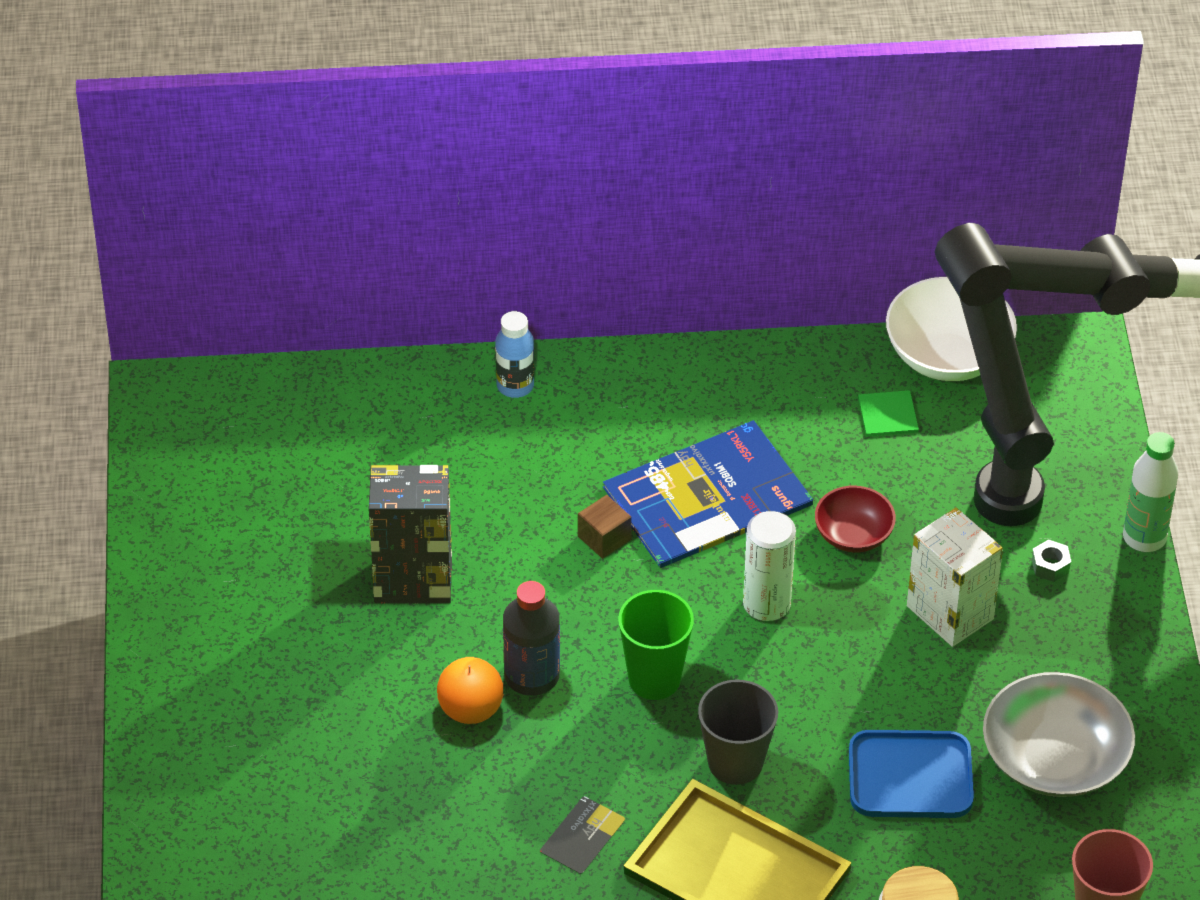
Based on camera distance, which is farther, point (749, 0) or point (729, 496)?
point (749, 0)

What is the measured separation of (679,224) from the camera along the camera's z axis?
4647 millimetres

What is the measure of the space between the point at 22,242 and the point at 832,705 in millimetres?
1806

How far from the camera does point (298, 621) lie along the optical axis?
14.157 feet

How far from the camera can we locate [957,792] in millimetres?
4164

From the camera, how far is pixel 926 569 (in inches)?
167.57

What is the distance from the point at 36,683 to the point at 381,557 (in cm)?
94.2

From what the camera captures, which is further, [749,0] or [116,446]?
[749,0]

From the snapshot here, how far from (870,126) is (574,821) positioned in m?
0.937

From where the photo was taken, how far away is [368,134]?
4.497m

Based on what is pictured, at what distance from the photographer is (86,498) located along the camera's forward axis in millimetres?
5259

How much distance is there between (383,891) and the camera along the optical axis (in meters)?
4.079

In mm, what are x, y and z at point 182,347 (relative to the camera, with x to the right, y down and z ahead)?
(-508, -125, 4746)

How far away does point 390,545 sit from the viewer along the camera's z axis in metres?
4.255

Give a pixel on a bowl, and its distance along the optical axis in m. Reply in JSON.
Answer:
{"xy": [1058, 734], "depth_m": 4.214}

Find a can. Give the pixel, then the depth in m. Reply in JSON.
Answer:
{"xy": [769, 566], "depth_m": 4.242}

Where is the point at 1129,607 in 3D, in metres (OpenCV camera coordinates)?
(0.589, 0.175, 4.335)

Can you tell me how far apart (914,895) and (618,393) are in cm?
83.7

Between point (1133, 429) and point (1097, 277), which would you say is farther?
point (1133, 429)
